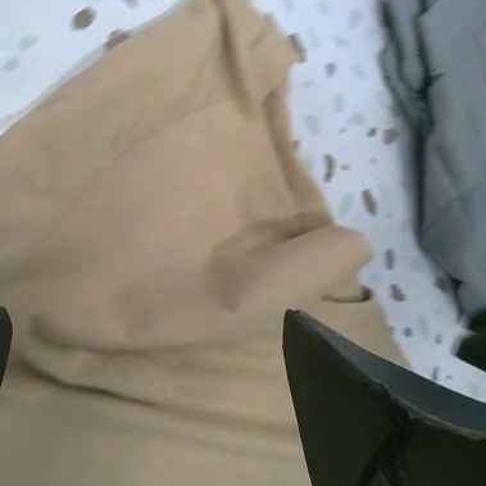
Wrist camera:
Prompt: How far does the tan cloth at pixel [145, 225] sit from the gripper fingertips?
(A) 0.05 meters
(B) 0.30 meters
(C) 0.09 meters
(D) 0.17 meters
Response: (C) 0.09 meters

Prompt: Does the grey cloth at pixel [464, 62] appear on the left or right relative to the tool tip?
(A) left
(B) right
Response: (B) right

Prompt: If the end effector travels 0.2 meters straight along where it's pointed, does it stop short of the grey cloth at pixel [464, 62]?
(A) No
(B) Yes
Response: (B) Yes

